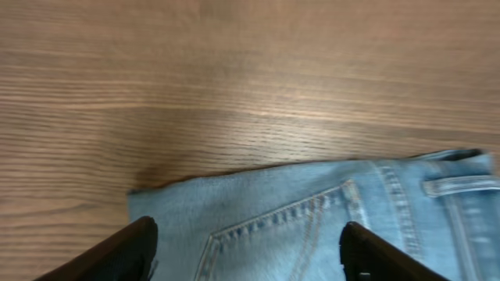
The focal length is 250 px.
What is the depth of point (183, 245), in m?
0.202
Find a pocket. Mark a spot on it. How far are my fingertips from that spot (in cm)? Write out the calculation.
Where the fingertips would meet: at (248, 231), depth ≈ 9.5 cm
Pocket: at (467, 193), depth ≈ 18.7 cm
Ahead = object depth - fingertip depth = 18.7 - 9.5 = 9.2 cm
Right of the fingertips ≈ 16.3 cm
Down from the fingertips ≈ 0.6 cm
Straight-line distance = sqrt(ahead^2 + right^2 + down^2) = sqrt(9.2^2 + 16.3^2 + 0.6^2) = 18.7 cm
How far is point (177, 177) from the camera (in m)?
0.225
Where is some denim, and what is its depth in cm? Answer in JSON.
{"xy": [251, 223], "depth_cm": 20.8}
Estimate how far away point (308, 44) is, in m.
0.238
